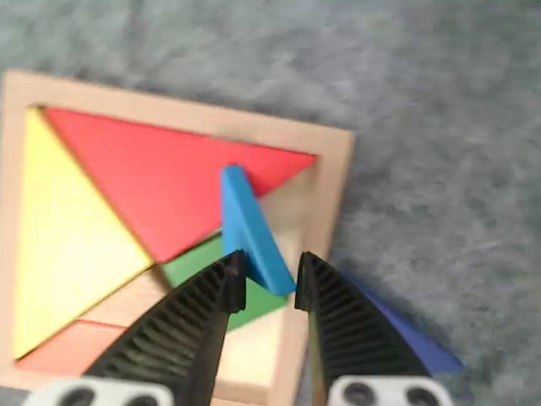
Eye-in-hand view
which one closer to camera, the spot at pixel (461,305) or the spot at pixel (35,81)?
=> the spot at pixel (35,81)
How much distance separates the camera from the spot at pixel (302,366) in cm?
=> about 15.9 cm
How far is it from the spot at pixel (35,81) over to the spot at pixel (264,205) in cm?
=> about 9.0 cm
